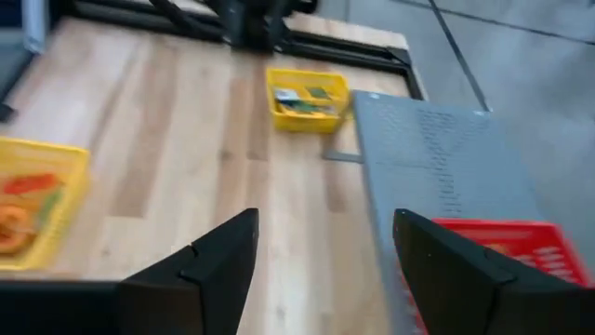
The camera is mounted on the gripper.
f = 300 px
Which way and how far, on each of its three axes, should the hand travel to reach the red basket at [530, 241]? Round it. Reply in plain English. 24 cm right, 13 cm down and 18 cm forward to reach the red basket at [530, 241].
